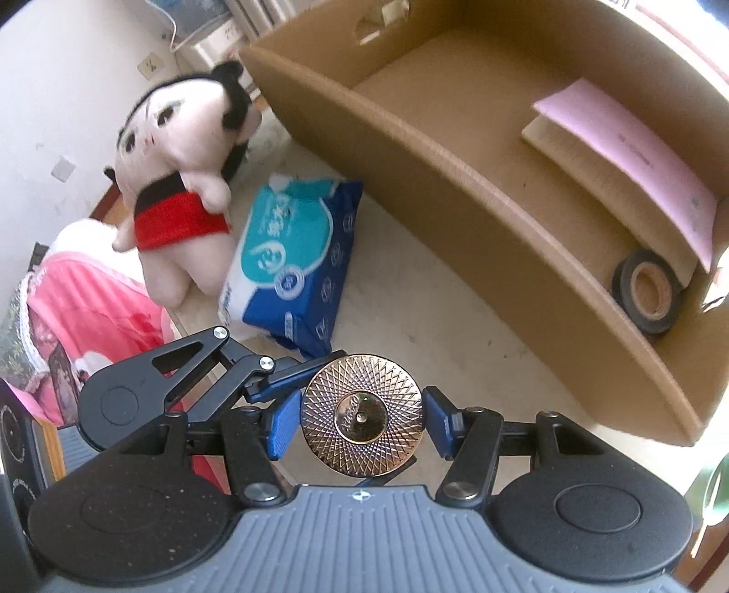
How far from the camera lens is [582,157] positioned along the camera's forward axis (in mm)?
219

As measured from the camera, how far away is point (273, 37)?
194 millimetres

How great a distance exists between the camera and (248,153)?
28.4cm

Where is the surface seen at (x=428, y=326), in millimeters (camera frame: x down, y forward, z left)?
(9, 231, -46)

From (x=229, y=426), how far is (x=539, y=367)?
0.203m

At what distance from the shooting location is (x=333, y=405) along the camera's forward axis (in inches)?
4.79

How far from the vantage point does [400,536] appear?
0.048m

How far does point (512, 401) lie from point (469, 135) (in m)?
0.210

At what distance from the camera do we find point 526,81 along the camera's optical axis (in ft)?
0.830

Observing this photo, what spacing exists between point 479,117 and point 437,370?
21.4 centimetres

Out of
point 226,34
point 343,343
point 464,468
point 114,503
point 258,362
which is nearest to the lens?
point 114,503

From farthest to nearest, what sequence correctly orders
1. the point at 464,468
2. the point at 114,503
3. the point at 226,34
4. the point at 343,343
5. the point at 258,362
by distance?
1. the point at 226,34
2. the point at 343,343
3. the point at 258,362
4. the point at 464,468
5. the point at 114,503

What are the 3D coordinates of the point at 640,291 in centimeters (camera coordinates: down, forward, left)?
(-1.7, 19.6, -21.2)

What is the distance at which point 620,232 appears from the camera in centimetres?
20.9

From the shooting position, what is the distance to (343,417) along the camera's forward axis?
121mm

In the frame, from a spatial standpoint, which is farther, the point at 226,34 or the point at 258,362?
the point at 226,34

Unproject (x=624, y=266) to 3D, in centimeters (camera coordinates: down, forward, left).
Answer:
(-3.4, 19.1, -18.8)

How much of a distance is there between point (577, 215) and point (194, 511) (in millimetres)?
282

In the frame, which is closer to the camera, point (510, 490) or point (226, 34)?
point (510, 490)

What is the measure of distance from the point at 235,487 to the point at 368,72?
0.342 m

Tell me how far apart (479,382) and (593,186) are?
0.182 meters

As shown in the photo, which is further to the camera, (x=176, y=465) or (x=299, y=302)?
(x=299, y=302)

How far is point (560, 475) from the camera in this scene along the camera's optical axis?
57 millimetres
